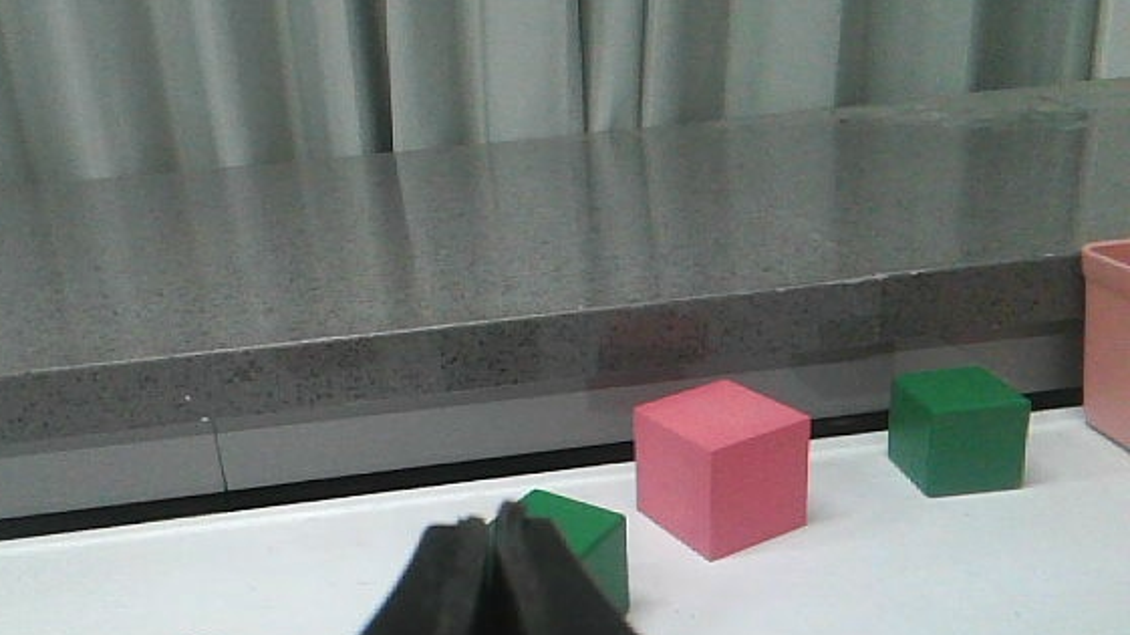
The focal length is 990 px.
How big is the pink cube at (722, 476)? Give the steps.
Actual size ≈ 9.0 cm
Edge pixels: (722, 382), (722, 555)
Size in the image = 555 - 382 = 173 px
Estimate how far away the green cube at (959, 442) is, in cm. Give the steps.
Actual size ≈ 6.5 cm
Edge pixels: (959, 369), (959, 492)
Size in the image = 492 - 369 = 123 px
Distance from the camera = focal length × actual size / size in the image = 990 × 6.5 / 123 = 52.3 cm
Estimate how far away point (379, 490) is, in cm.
57.5
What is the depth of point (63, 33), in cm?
104.9
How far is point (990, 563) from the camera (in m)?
0.452
